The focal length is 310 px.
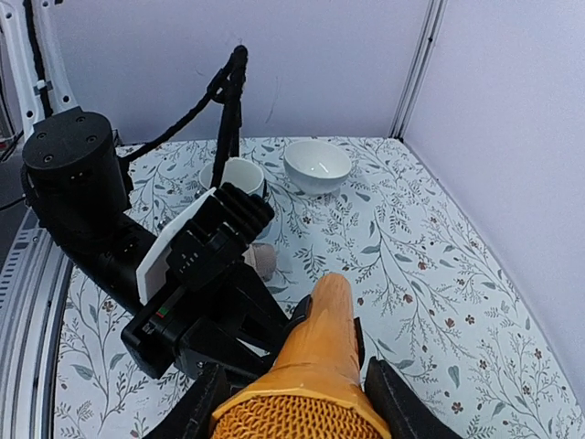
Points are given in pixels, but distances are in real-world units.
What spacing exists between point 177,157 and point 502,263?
2.207 feet

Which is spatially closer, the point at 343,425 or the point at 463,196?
the point at 343,425

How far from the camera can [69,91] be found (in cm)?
20.3

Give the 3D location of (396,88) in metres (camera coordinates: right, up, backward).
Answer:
(0.266, 0.335, -0.733)

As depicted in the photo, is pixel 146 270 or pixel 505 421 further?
pixel 505 421

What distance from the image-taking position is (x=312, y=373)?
0.257ft

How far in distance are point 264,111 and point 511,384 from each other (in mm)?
728

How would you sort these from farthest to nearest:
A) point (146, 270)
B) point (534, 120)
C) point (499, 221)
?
point (499, 221) > point (534, 120) > point (146, 270)

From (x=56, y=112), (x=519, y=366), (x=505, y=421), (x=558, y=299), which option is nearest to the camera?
(x=56, y=112)

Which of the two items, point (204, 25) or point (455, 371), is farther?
point (204, 25)

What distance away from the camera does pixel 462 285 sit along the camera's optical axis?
1.457 ft

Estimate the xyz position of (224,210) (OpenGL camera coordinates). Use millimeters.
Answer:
(-26, 2, -113)

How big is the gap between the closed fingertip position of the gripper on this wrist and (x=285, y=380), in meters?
0.022

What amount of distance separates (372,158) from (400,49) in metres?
0.291

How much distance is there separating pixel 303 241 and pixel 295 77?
1.336ft

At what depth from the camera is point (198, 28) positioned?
1.765 ft

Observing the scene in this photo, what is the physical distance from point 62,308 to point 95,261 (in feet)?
0.794

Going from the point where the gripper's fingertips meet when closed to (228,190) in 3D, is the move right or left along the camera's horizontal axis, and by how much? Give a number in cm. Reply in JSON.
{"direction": "left", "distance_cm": 2.7}

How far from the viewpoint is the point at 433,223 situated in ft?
1.786

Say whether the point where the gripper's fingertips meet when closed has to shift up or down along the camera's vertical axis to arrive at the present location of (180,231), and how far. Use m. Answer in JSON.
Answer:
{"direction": "up", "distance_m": 0.046}

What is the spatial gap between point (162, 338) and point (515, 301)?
0.537m

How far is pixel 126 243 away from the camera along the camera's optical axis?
0.187m

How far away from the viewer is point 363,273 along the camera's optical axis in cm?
44.2

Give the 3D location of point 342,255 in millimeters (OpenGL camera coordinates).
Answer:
(73, -57, -461)

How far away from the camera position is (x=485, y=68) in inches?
19.44

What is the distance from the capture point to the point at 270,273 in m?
0.406

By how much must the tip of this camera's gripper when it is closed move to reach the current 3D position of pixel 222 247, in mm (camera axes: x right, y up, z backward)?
(-27, 41, -17)
